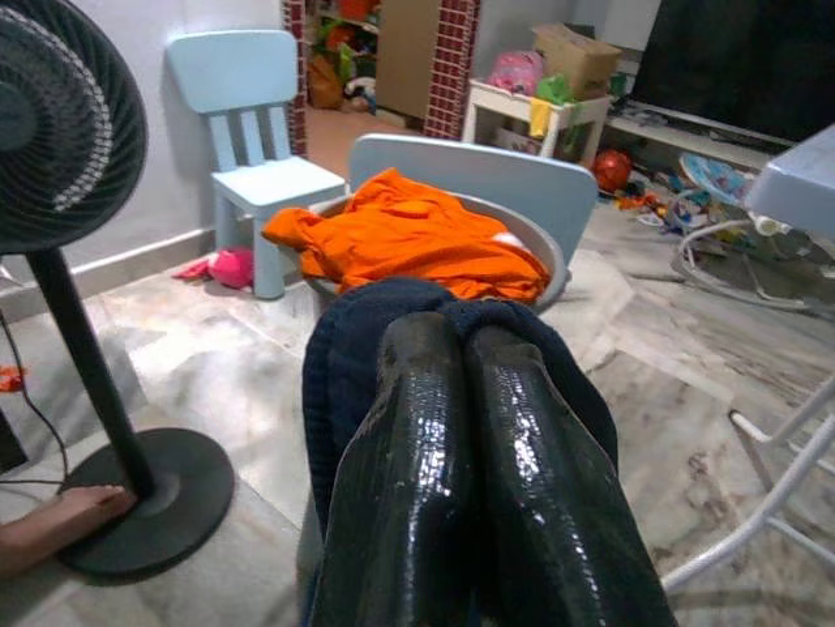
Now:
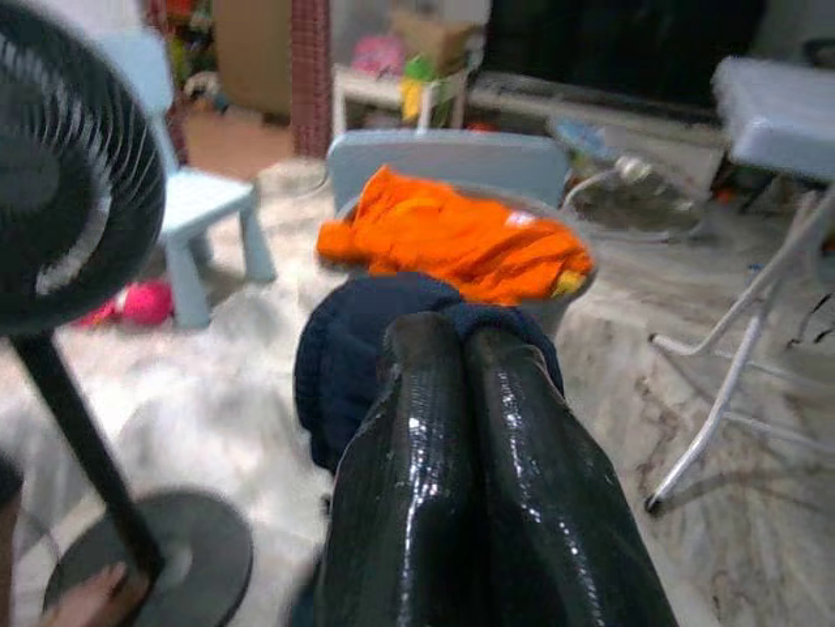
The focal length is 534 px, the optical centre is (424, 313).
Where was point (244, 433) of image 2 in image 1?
[269, 399]
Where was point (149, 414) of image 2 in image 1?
[199, 363]
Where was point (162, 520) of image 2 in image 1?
[168, 454]
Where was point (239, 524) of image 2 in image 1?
[229, 479]
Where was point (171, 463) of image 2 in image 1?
[199, 409]
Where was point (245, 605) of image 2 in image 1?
[205, 550]
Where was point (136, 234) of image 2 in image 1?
[109, 188]
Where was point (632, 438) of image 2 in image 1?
[659, 516]
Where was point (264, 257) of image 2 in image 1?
hidden
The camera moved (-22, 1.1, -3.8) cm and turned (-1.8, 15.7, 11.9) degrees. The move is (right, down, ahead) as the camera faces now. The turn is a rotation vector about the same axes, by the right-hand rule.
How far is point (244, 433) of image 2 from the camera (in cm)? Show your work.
Same point in image 1: (269, 399)
Lens distortion: small
Without the rotation = (269, 399) rotated by (1.8, -15.7, -11.9) degrees = (118, 441)
Parallax in x = 118 - 244 = -126 px
Pixels from centre = 118 - 424 = -306 px
Depth = (focal length × move right - pixels from centre × move ahead) / parallax = (534 × (-22) - (-306) × (-3.8)) / (-126) = (-11748 - 1162.8) / (-126) = -12910.8 / (-126) = 102.5 cm
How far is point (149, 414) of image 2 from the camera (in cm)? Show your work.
Same point in image 1: (199, 363)
Lens distortion: small
Without the rotation = (199, 363) rotated by (1.8, -15.7, -11.9) degrees = (19, 423)
Parallax in x = 19 - 149 = -130 px
Pixels from centre = 19 - 424 = -405 px
Depth = (focal length × move right - pixels from centre × move ahead) / parallax = (534 × (-22) - (-405) × (-3.8)) / (-130) = (-11748 - 1539) / (-130) = -13287 / (-130) = 102.2 cm
